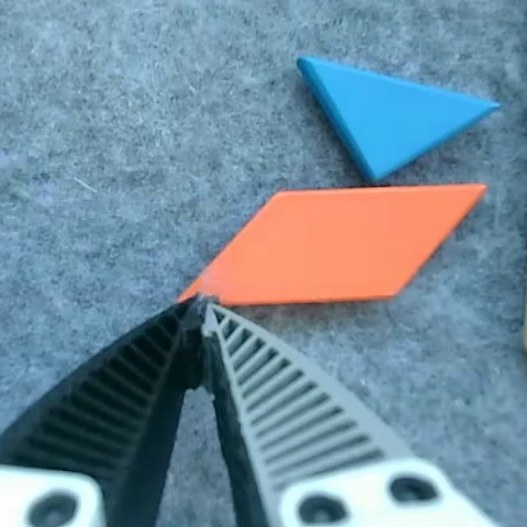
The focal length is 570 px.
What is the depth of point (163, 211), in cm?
13.7
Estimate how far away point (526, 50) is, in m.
0.14
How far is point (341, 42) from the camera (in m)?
0.14
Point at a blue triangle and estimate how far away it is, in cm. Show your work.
Location: (391, 113)
Opposite edges: (373, 181), (398, 79)
Apparent span = sqrt((398 - 373)^2 + (181 - 79)^2) = 105 px
Real span: about 2.4 cm
Distance from the camera = focal length * real span / apparent span = 570 * 2.4 / 105 = 13.0 cm
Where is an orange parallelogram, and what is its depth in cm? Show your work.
Location: (340, 247)
Opposite edges: (330, 188), (334, 301)
Apparent span = sqrt((334 - 330)^2 + (301 - 188)^2) = 113 px
Real span: about 2.5 cm
Distance from the camera = focal length * real span / apparent span = 570 * 2.5 / 113 = 12.6 cm
